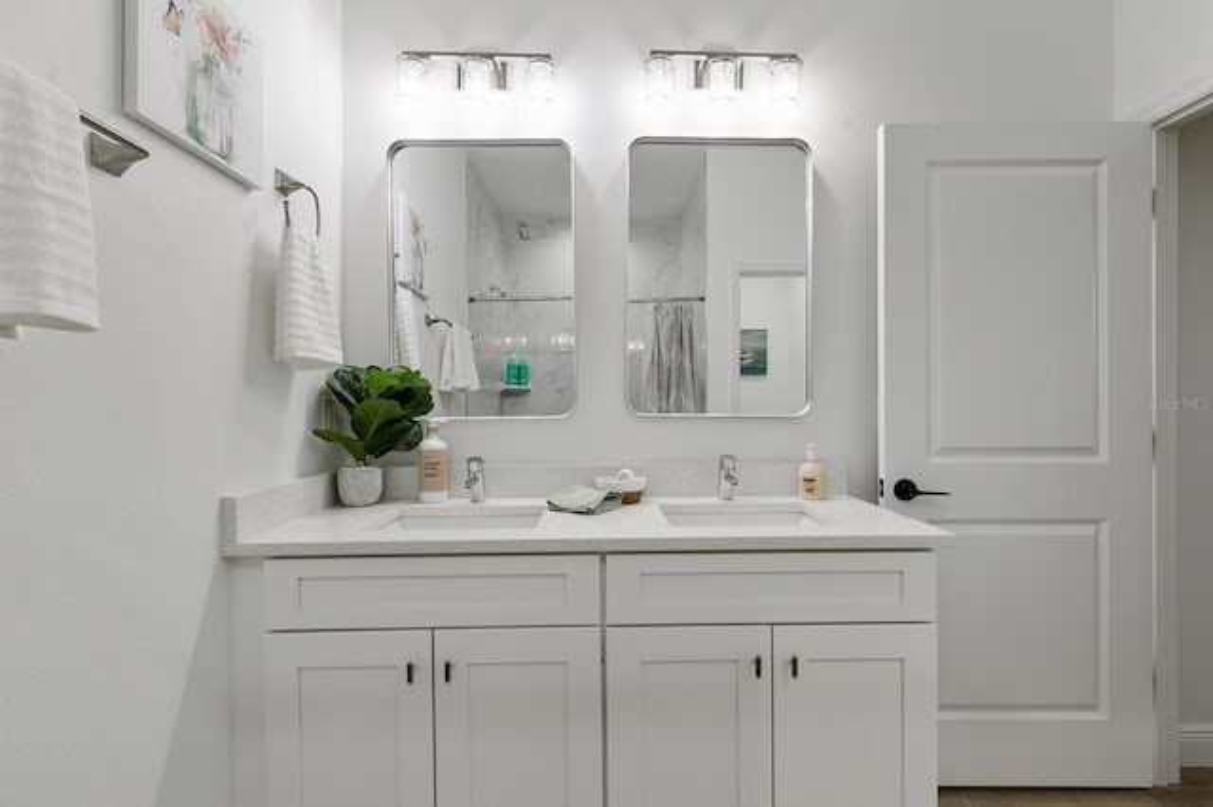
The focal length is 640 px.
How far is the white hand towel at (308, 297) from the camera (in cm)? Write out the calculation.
Opposite edges: (301, 227), (301, 369)
Physical span ~ 32.9 cm
Apparent span = 369 - 227 = 142 px
Depth = focal length * physical span / apparent span = 640 * 32.9 / 142 = 148.3 cm
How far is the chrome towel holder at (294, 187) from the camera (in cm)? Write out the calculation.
Opposite edges: (275, 168), (319, 236)
Physical span ~ 19.6 cm
Apparent span = sqrt((319 - 275)**2 + (236 - 168)**2) = 81 px
Depth = focal length * physical span / apparent span = 640 * 19.6 / 81 = 154.9 cm
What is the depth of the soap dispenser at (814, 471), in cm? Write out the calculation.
Opposite edges: (812, 443), (812, 499)
Physical span ~ 16.5 cm
Apparent span = 499 - 443 = 56 px
Depth = focal length * physical span / apparent span = 640 * 16.5 / 56 = 188.6 cm
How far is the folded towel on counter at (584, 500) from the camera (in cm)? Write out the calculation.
Opposite edges: (547, 498), (621, 504)
Physical span ~ 20.0 cm
Apparent span = sqrt((621 - 547)**2 + (504 - 498)**2) = 74 px
Depth = focal length * physical span / apparent span = 640 * 20.0 / 74 = 173.0 cm
